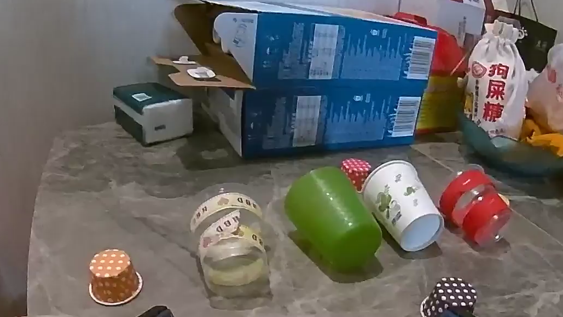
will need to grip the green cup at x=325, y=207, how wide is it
Approx. 62 millimeters

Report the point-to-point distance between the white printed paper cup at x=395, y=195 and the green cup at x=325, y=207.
Approx. 79 millimeters

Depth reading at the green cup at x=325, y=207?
Approx. 364 millimeters

